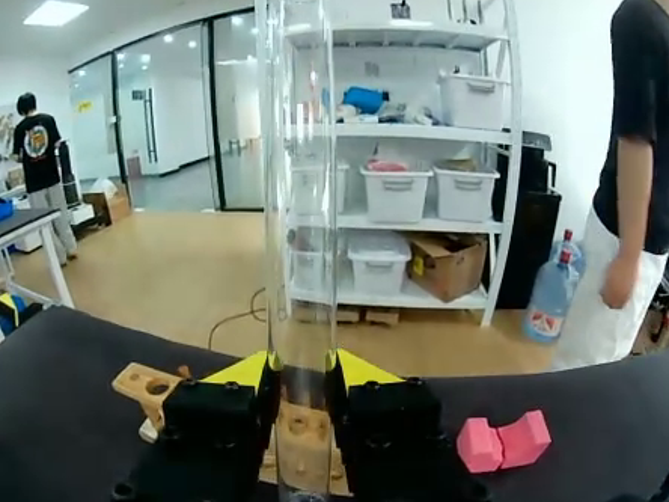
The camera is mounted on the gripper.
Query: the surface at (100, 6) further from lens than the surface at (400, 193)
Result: yes
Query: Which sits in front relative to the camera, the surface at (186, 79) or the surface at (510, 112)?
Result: It looks like the surface at (510, 112) is nearer.
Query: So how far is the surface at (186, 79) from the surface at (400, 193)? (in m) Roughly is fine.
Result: It comes to 3.3 metres.
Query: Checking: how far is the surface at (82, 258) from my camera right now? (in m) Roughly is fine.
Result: It's about 2.4 metres away.
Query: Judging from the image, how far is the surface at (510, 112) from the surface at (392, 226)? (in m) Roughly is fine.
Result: Straight line: 0.8 metres.
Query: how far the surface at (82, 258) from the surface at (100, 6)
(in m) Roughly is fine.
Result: About 3.0 metres, straight-line.
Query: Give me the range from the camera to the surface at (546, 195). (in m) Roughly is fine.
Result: Its depth is about 1.4 metres.
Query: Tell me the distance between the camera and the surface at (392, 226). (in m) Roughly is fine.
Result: Around 1.4 metres.
